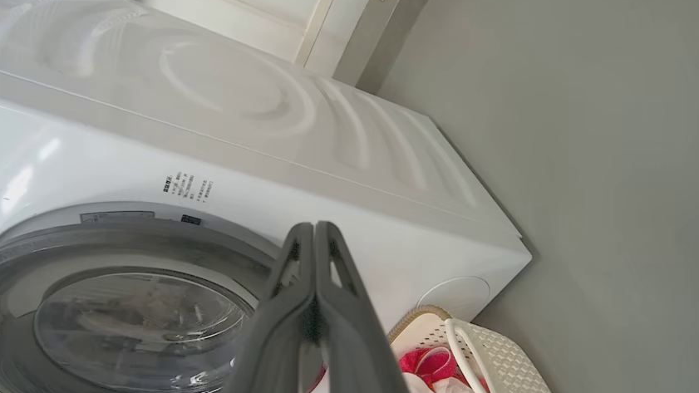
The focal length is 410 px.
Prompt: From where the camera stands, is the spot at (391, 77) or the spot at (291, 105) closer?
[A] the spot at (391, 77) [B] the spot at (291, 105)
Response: B

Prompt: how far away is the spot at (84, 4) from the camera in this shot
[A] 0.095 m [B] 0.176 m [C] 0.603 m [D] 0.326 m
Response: C

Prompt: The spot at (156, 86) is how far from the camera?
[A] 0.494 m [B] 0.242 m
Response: A

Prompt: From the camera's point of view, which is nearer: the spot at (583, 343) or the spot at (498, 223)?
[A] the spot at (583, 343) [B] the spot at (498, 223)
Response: A

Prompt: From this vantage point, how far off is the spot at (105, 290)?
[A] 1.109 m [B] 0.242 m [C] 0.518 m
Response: C

